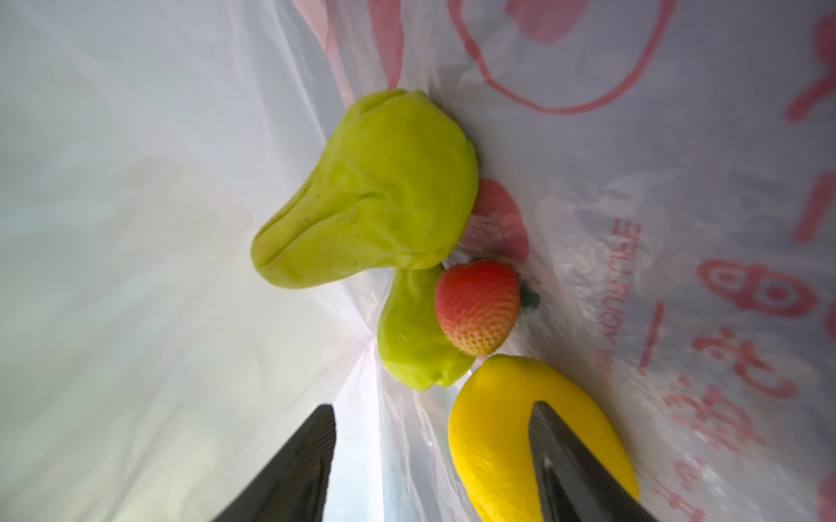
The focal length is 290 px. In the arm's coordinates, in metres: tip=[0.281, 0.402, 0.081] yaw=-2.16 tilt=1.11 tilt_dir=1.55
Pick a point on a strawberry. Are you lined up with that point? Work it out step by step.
Strawberry: pixel (477, 307)
Going straight down, the gripper lands at: (563, 319)
Error right in the image ~ -0.022 m
Error up in the image ~ -0.004 m
Image right, in the arm's axes = (cos(yaw), sin(yaw)) = (cos(-2.16), sin(-2.16)) = (-0.556, -0.831)
Image up, in the arm's axes = (-sin(yaw), cos(yaw)) = (0.831, -0.556)
Move = error right * image right + error up * image up = -0.022 * (-0.556, -0.831) + (-0.004) * (0.831, -0.556) = (0.009, 0.021) m
Goal = tip + move = (0.281, 0.402) + (0.009, 0.021) = (0.290, 0.423) m
Distance to move = sqrt(0.009**2 + 0.021**2) = 0.023 m
Lined up (within 0.02 m)? 0.023 >= 0.02, so no
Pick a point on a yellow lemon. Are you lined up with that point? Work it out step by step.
Yellow lemon: pixel (493, 443)
Going straight down, the gripper lands at: (563, 319)
Error right in the image ~ 0.016 m (measured parallel to the ground, though from here the point appears left of the landing spot)
Error up in the image ~ -0.016 m
Image right, in the arm's axes = (cos(yaw), sin(yaw)) = (cos(-2.16), sin(-2.16)) = (-0.556, -0.831)
Image up, in the arm's axes = (-sin(yaw), cos(yaw)) = (0.831, -0.556)
Move = error right * image right + error up * image up = 0.016 * (-0.556, -0.831) + (-0.016) * (0.831, -0.556) = (-0.022, -0.004) m
Goal = tip + move = (0.281, 0.402) + (-0.022, -0.004) = (0.259, 0.398) m
Distance to move = sqrt((-0.022)**2 + (-0.004)**2) = 0.022 m
Lined up (within 0.02 m)? 0.022 >= 0.02, so no
